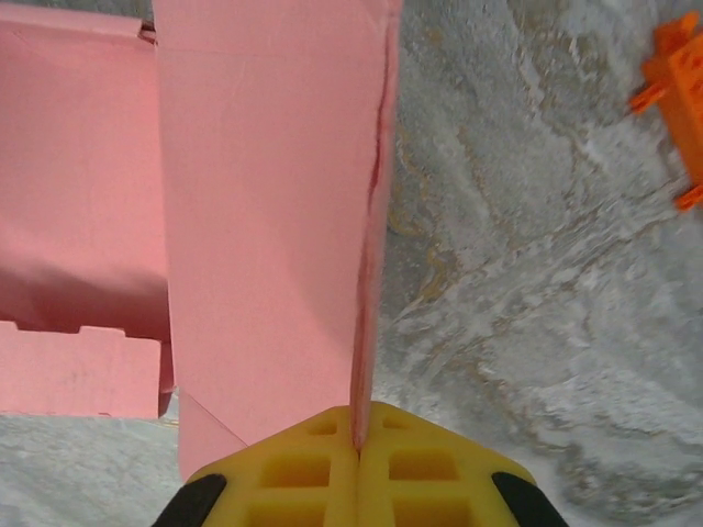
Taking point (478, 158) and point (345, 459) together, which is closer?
point (345, 459)

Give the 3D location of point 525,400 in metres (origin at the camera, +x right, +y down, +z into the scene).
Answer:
(0.107, 0.084, 0.264)

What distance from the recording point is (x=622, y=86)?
223mm

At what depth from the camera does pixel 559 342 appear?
257mm

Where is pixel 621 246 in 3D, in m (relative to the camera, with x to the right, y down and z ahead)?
(0.155, -0.010, 0.246)

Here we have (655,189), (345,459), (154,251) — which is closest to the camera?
(345,459)

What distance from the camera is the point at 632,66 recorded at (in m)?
0.221

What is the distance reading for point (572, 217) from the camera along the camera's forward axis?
0.781 feet

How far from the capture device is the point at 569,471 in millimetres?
281

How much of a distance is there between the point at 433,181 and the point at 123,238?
0.157 metres

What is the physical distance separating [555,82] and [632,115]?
1.90 inches

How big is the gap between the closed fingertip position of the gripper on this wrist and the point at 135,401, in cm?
14.2

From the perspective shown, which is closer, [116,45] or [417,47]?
[116,45]

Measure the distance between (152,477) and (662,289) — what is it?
0.323 meters

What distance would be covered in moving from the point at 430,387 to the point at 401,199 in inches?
4.44

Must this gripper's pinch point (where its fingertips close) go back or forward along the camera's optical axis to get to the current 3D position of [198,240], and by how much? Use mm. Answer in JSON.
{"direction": "forward", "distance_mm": 78}

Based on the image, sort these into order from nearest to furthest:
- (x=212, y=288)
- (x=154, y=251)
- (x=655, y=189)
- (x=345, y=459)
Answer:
(x=345, y=459) → (x=212, y=288) → (x=154, y=251) → (x=655, y=189)

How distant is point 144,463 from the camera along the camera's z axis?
245 mm

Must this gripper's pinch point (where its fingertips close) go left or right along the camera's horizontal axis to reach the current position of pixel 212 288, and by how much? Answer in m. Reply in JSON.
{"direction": "left", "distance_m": 0.058}

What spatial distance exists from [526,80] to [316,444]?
0.213 metres

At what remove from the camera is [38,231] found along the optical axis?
0.661 feet

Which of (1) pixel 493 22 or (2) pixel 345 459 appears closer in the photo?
(2) pixel 345 459

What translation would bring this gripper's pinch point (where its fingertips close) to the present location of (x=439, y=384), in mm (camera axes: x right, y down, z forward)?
(51, 37, 162)

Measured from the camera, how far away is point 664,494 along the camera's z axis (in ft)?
0.968

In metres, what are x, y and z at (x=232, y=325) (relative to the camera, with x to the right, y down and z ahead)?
(-0.048, 0.025, 0.171)

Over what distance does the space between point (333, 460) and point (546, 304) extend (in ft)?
0.706

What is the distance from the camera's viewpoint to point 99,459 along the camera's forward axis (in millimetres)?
241
